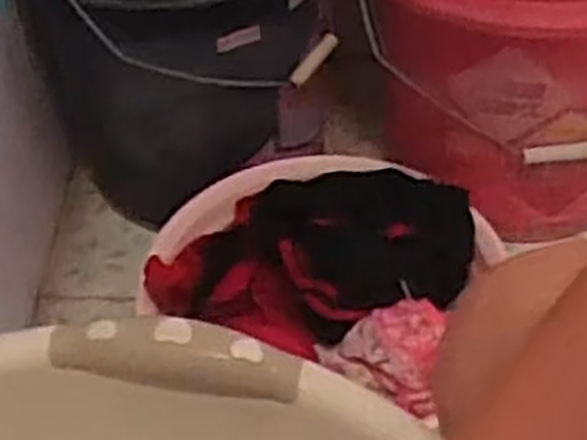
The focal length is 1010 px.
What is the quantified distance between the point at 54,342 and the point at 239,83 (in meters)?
0.53

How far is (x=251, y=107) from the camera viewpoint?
1000 mm

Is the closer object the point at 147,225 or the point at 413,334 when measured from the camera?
the point at 413,334

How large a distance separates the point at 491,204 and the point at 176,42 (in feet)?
1.21

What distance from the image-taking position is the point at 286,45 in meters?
0.98

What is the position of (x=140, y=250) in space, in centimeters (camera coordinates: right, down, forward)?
(-17.0, 3.3, 112.4)

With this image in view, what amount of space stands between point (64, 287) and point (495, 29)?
521mm

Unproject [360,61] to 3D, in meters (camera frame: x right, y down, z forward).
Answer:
(0.078, -0.189, 1.202)

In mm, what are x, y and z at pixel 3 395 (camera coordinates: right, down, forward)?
(-136, 82, 475)

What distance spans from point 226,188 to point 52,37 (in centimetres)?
23.6

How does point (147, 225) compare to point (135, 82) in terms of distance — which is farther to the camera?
point (147, 225)

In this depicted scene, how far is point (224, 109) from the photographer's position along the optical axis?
3.256 feet

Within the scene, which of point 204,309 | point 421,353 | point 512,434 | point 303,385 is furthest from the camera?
point 204,309

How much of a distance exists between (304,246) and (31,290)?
372 mm

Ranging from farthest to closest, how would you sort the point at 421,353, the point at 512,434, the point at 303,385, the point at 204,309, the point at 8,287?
the point at 8,287 > the point at 204,309 > the point at 421,353 > the point at 303,385 > the point at 512,434

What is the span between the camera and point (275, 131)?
104.5 cm

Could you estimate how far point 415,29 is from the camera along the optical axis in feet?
3.00

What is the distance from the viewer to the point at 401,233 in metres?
0.88

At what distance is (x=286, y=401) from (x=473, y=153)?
0.57m

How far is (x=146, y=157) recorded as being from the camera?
41.68 inches

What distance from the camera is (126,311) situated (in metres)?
1.07

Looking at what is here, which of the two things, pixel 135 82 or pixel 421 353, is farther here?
pixel 135 82

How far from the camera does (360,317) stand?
0.88 m
